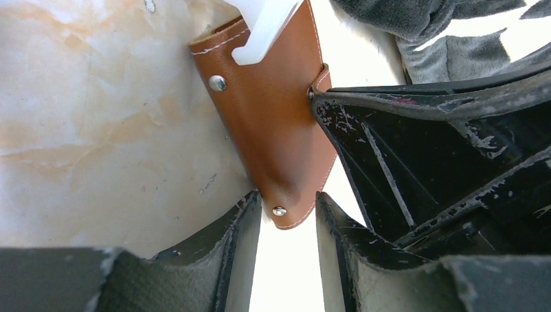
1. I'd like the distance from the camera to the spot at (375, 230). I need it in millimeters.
123
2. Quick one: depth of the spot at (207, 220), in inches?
5.1
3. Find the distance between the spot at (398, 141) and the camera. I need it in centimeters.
10.9
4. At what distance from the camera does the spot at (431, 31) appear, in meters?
0.203
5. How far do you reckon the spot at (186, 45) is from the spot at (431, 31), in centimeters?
17.6
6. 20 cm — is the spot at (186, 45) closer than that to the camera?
yes
